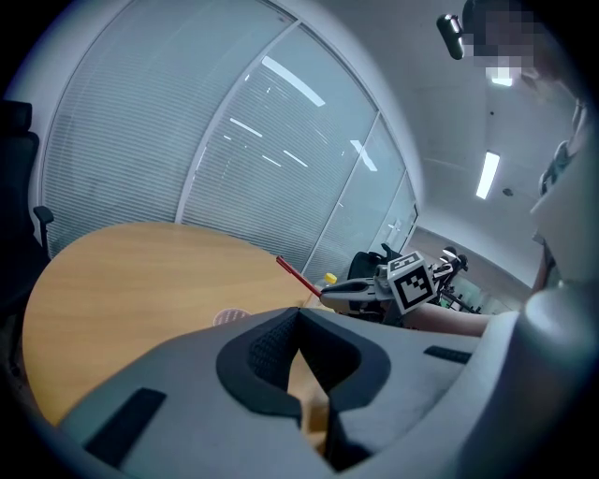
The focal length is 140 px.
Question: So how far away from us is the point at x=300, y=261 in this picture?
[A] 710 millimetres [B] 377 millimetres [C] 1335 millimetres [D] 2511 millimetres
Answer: C

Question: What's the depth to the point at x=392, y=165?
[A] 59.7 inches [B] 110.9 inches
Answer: A

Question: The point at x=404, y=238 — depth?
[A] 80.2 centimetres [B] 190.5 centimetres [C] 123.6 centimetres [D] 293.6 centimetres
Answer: D

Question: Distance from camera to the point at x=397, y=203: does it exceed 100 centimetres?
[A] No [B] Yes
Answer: B

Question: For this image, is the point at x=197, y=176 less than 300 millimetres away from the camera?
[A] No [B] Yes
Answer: A

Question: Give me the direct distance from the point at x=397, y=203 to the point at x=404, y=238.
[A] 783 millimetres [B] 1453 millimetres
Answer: B

